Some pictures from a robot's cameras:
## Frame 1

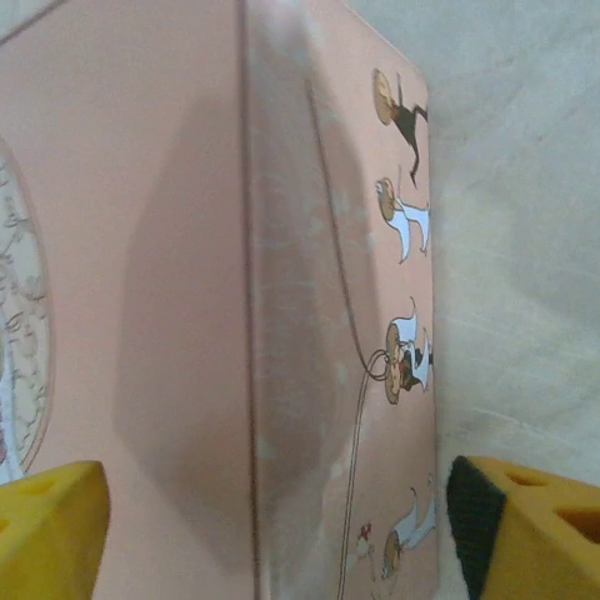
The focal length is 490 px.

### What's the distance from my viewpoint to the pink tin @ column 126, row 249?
It's about 10.3 cm away.

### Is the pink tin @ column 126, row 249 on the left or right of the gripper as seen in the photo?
The answer is left.

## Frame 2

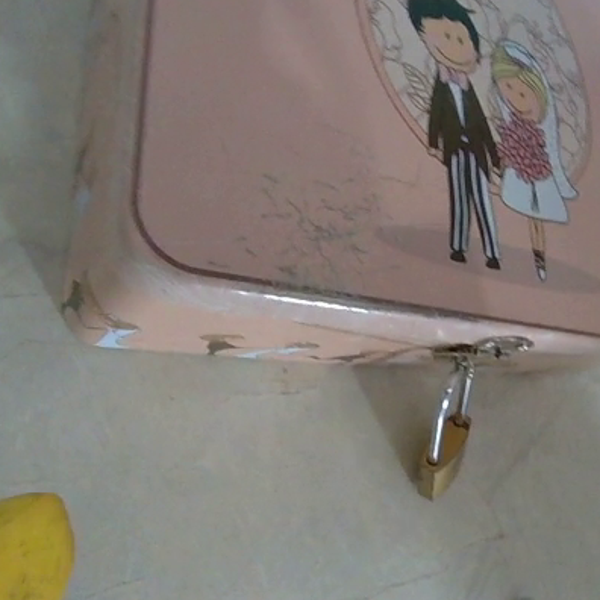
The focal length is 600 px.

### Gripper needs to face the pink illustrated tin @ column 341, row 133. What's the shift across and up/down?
I'd say 0.6 cm to the left and 4.2 cm up.

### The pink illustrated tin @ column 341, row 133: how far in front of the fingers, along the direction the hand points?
9.5 cm or so.

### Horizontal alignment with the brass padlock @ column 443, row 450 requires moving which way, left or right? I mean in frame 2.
Pretty sure it's right.

